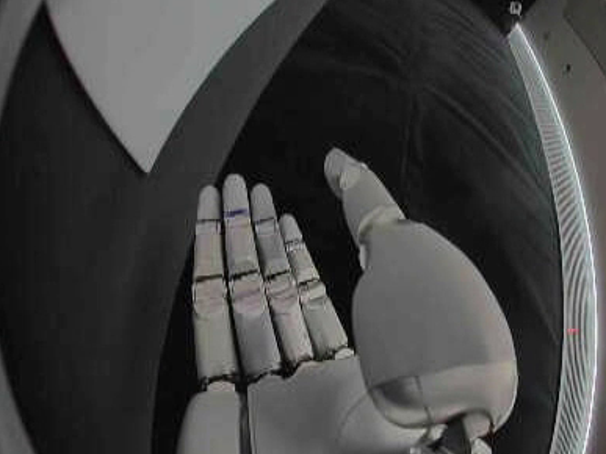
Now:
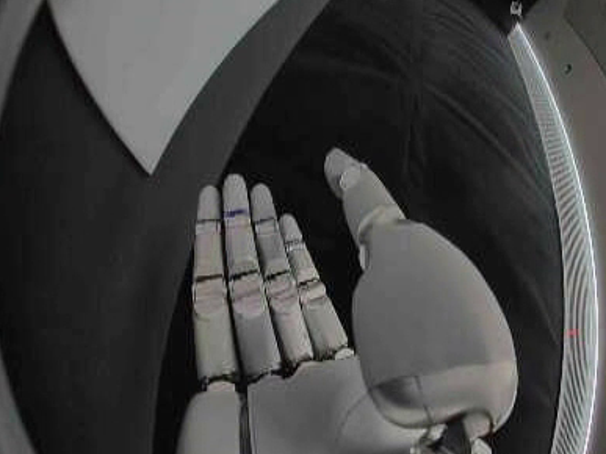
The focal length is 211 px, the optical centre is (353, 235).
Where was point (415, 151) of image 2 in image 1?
[415, 150]
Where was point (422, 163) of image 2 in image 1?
[421, 163]
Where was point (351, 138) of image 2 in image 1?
[351, 138]
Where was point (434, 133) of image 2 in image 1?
[433, 133]
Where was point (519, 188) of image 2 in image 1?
[518, 188]
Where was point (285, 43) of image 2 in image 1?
[284, 42]
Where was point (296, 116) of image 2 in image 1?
[295, 116]
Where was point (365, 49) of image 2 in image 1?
[365, 49]
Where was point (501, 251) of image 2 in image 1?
[501, 251]
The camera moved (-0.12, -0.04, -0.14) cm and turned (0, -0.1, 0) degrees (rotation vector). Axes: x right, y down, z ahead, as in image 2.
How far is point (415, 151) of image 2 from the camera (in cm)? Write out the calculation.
In image 1: (415, 150)
Lens distortion: too large to triangulate
Estimated depth ≈ 79.5 cm
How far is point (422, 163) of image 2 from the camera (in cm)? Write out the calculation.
In image 1: (421, 163)
Lens distortion: too large to triangulate
Estimated depth ≈ 79.2 cm
